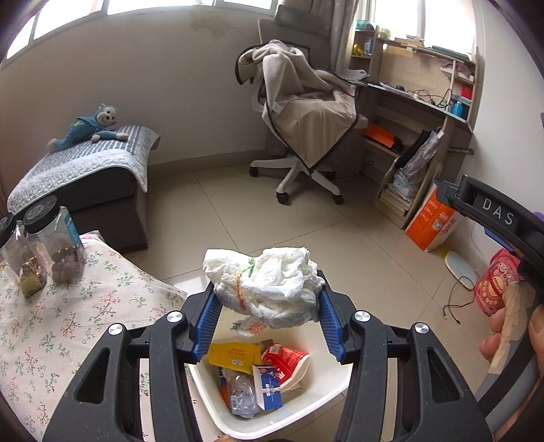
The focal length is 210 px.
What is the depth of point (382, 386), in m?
0.040
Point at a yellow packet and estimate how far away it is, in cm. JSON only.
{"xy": [235, 354], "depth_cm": 37.0}
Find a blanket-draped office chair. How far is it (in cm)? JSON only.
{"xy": [306, 112], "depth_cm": 71.6}
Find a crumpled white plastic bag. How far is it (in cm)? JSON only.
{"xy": [268, 285], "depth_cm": 9.3}
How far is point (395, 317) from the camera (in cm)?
59.5
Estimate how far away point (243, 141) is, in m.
1.306
